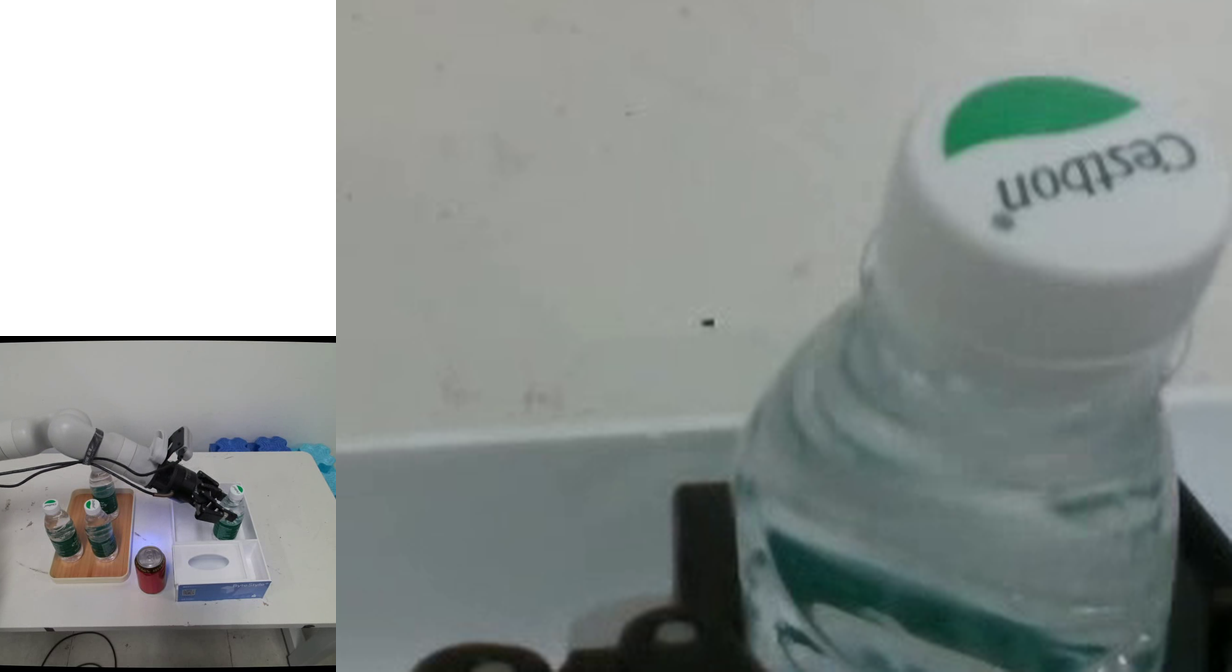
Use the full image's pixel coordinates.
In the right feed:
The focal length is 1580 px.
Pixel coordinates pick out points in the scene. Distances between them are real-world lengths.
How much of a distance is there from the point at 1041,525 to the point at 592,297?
20.3cm

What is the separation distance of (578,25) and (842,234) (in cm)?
10.4

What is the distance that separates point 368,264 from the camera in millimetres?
360

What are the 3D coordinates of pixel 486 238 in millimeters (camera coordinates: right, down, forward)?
(-70, -23, 370)

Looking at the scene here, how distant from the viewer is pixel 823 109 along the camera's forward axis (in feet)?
1.36

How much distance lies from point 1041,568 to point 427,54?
29.0 cm

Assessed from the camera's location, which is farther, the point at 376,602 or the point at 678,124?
the point at 678,124

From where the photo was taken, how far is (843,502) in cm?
17.4

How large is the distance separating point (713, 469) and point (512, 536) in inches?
1.45

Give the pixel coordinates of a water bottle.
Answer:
(981, 528)

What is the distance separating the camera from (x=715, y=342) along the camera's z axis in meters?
0.35

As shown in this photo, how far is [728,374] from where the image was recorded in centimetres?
34.6

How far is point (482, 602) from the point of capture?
27.6 cm

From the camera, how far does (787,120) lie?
16.13 inches

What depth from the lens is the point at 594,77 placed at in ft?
1.36

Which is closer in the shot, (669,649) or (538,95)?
(669,649)

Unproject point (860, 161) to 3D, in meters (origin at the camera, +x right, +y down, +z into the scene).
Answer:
(0.019, -0.044, 0.401)

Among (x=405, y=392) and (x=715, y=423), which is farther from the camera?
(x=405, y=392)
